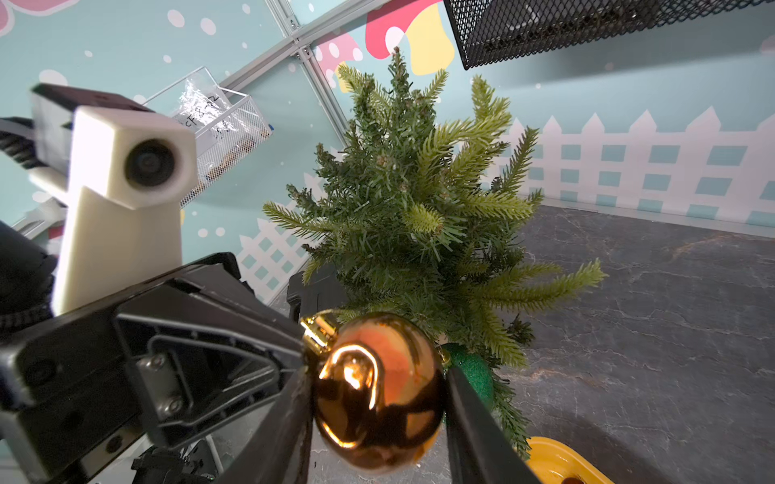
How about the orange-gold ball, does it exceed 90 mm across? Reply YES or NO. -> NO
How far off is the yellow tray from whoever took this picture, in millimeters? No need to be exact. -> 302
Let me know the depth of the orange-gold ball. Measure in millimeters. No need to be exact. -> 74
